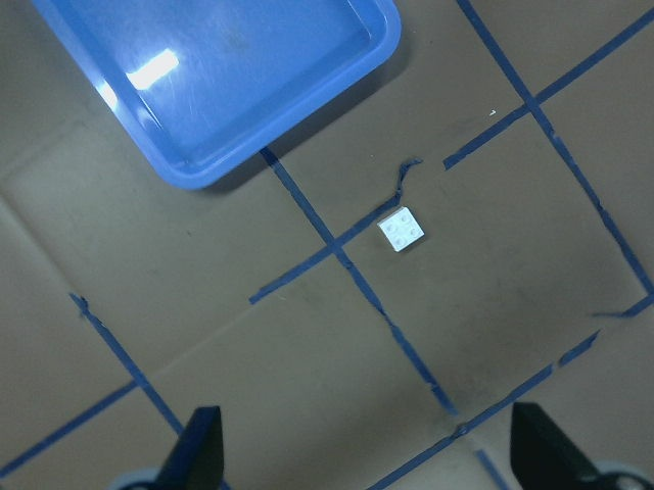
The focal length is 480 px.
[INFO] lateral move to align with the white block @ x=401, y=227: Right by 0.056 metres
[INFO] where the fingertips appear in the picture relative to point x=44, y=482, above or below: Above
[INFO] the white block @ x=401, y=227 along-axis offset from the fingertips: 0.300 metres
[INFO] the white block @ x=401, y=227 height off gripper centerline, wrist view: Up by 0.042 metres
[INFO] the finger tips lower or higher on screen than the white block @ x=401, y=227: Lower
